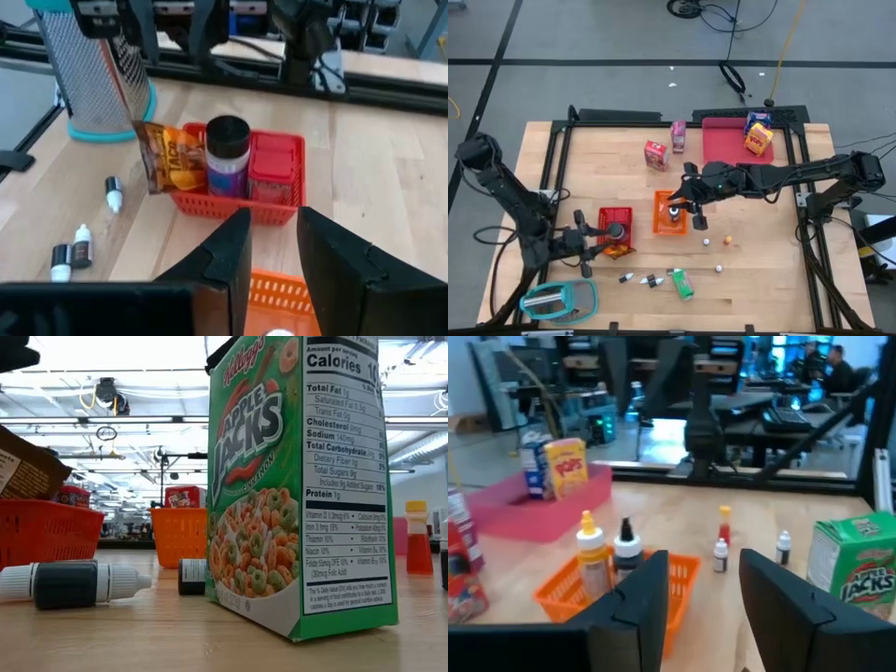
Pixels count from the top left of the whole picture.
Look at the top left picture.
Query: Measure the gap from the fingertips to the red carton near [272, 170].
Result: 8.0 inches
Query: side-to-side offset of the dark can near [226, 152] from fingertips
Result: left: 1.0 inches
Query: Please report the distance between the fingertips and the brown packet near [164, 157].
Result: 9.0 inches
Query: How much more must the gripper move forward for its fingers to be level with the dark can near [226, 152]?
Result: 7.5 inches
